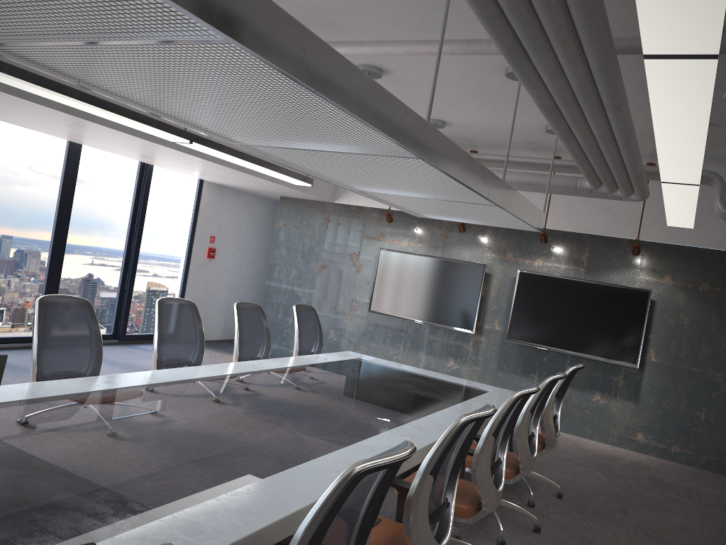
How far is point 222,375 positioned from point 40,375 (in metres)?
1.15

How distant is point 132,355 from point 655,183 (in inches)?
273

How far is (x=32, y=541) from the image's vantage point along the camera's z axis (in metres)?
1.78

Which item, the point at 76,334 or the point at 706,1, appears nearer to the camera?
the point at 706,1

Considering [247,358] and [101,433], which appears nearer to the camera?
[101,433]

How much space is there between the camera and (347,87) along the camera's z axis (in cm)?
258

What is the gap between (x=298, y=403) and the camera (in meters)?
3.96

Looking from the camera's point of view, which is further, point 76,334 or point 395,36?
point 395,36

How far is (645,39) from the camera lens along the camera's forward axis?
5.94 ft

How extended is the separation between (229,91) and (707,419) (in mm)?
6895

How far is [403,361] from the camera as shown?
29.6 feet

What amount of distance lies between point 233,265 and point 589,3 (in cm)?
893

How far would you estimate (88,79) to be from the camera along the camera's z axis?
115 inches

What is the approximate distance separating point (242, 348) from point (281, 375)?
31.5 inches

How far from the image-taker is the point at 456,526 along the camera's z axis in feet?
14.3

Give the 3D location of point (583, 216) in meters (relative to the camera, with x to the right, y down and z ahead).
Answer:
(2.82, -0.72, 8.03)

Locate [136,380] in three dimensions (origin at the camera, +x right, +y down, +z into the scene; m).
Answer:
(-1.38, 0.66, 3.84)

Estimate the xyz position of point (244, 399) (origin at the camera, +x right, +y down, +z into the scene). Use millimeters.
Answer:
(-720, 772, 3814)

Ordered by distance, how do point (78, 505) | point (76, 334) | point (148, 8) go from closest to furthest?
point (148, 8), point (78, 505), point (76, 334)

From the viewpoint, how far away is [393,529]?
9.81 ft

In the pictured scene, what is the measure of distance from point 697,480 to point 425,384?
3559mm

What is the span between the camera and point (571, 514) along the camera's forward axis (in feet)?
16.3

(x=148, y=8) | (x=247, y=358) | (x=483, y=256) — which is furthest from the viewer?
(x=483, y=256)
